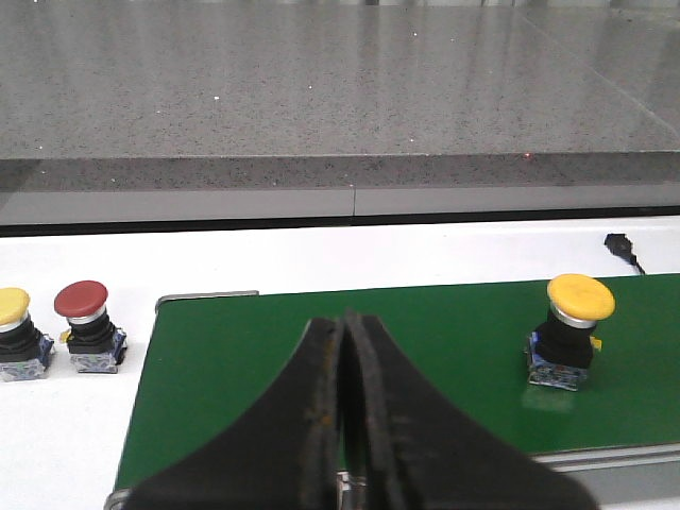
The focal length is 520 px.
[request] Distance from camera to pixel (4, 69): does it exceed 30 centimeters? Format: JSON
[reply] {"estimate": true}
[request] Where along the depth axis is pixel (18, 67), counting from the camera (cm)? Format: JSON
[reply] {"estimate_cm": 71.6}
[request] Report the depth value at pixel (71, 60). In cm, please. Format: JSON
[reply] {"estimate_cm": 74.3}
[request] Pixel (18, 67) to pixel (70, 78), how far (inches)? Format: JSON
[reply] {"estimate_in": 3.5}
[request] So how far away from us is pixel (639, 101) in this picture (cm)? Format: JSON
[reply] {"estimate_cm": 67.0}
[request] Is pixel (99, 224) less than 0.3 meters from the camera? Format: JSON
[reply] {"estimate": false}
